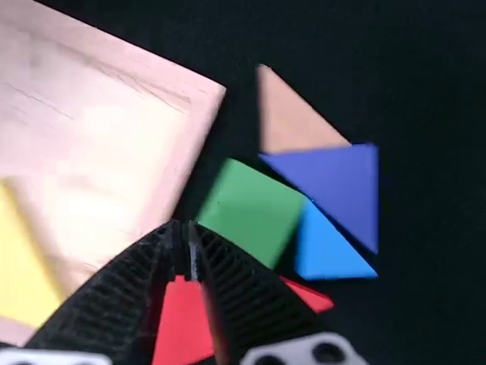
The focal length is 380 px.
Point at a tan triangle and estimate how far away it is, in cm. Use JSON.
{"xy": [289, 122], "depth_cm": 15.9}
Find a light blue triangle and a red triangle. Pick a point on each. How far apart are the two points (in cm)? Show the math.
Light blue triangle: at (323, 249), depth ≈ 16.5 cm
Red triangle: at (177, 331), depth ≈ 15.7 cm
Difference across the image ≈ 7.0 cm
Depth difference = 16.5 − 15.7 = 0.8 cm
Total distance = √(difference across the image² + depth difference²) = √(7.0² + 0.8²) = 7.0 cm
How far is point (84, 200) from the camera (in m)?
0.15
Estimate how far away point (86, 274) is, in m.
0.16
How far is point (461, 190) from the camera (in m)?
0.18
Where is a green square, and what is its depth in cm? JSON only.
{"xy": [250, 211], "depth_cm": 15.8}
